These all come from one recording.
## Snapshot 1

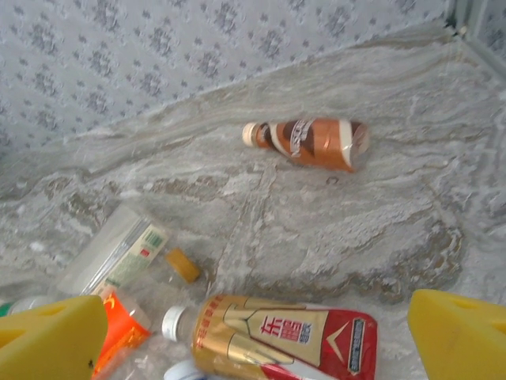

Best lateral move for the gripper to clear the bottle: left.
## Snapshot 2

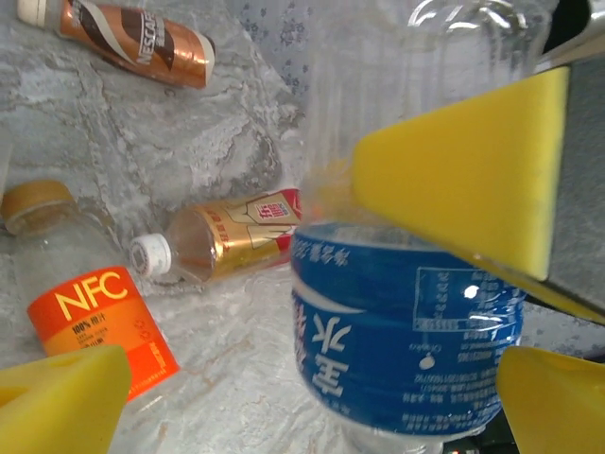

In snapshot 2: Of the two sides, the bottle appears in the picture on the left.
